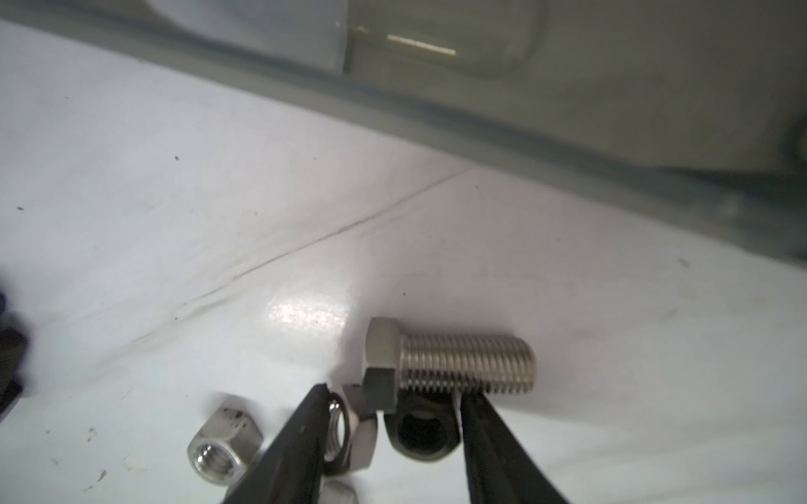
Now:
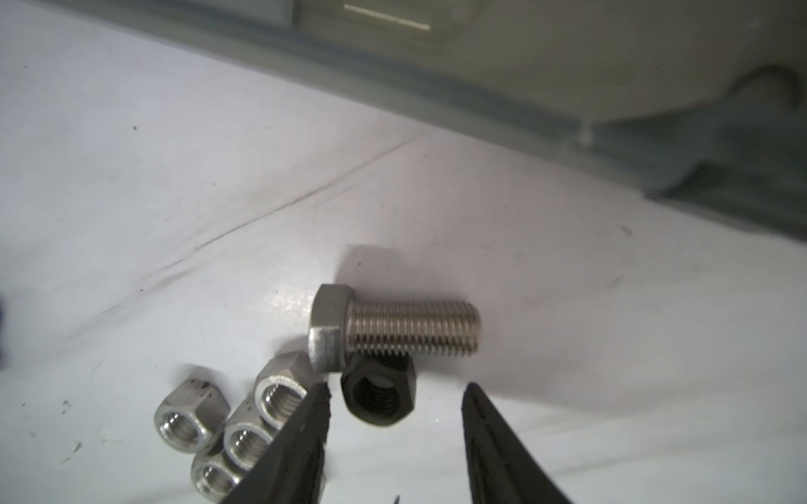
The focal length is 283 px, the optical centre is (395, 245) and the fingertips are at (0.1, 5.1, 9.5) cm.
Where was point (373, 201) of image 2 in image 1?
[421, 232]
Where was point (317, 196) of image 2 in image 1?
[363, 226]
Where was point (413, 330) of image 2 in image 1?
[467, 367]
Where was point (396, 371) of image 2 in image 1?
[441, 405]
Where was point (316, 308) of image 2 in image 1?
[368, 344]
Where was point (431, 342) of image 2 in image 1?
[484, 379]
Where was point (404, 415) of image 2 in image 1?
[449, 451]
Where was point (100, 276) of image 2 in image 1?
[133, 304]
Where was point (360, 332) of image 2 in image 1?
[412, 367]
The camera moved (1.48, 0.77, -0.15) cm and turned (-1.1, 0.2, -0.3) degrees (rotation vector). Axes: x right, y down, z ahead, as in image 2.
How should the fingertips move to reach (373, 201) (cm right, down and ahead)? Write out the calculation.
In image 1: (421, 232)
Lens distortion: small
Without the rotation = (421, 232) rotated by (1.1, -0.2, 0.3) degrees = (420, 227)
Shift in x = 420 - 373 = 47 px
Pixels from centre = 420 - 395 = 25 px
Depth = (focal length * move right - pixels from centre * move ahead) / shift = (283 * 1.48 - 25 * (-0.15)) / 47 = (418.84 - (-3.75)) / 47 = 422.59 / 47 = 9.0 cm
Right of the camera = (x - centre x) * depth / focal length = (373 - 395) * 9.0 / 283 = -0.7 cm
Down from the camera = (y - centre y) * depth / focal length = (201 - 245) * 9.0 / 283 = -1.4 cm
Offset = (right, down, depth) - fingertips = (-0.7, -1.4, 9.0) - (0.1, 5.1, 9.5) = (-0.8, -6.5, -0.5) cm
Between the fingers? no
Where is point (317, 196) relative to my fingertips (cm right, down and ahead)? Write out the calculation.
In image 1: (363, 226)
Lens distortion: small
Without the rotation = (363, 226) rotated by (1.1, -0.2, 0.3) degrees = (362, 220)
Shift in x = 362 - 317 = 45 px
Pixels from centre = 362 - 395 = -33 px
Depth = (focal length * move right - pixels from centre * move ahead) / shift = (283 * 1.48 - (-33) * (-0.15)) / 45 = (418.84 - 4.95) / 45 = 413.89 / 45 = 9.2 cm
Right of the camera = (x - centre x) * depth / focal length = (317 - 395) * 9.2 / 283 = -2.5 cm
Down from the camera = (y - centre y) * depth / focal length = (196 - 245) * 9.2 / 283 = -1.6 cm
Offset = (right, down, depth) - fingertips = (-2.5, -1.6, 9.2) - (0.1, 5.1, 9.5) = (-2.6, -6.7, -0.3) cm
Between the fingers? no
